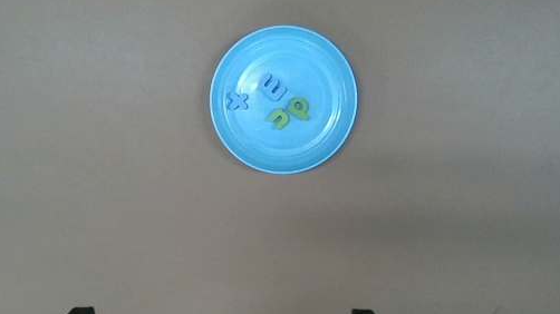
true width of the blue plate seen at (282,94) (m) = 0.198
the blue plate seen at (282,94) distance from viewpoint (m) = 0.602
